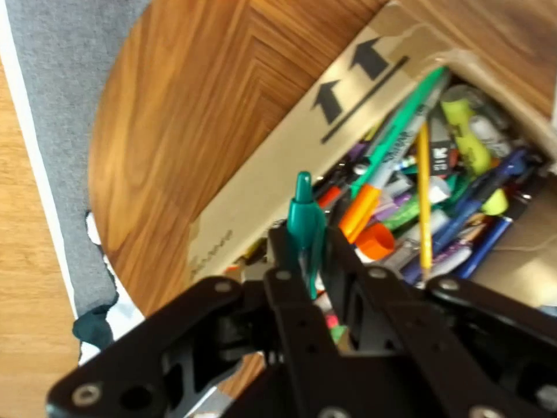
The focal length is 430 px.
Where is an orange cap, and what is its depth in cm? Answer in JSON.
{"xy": [374, 241], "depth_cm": 33.5}
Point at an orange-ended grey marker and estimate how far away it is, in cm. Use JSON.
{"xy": [361, 210], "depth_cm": 31.8}
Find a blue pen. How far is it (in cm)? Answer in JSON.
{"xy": [484, 247], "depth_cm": 33.7}
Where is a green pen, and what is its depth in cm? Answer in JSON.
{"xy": [301, 217], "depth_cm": 15.7}
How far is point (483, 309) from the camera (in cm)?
10.9
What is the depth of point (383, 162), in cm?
29.8
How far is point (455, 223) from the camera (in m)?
0.318
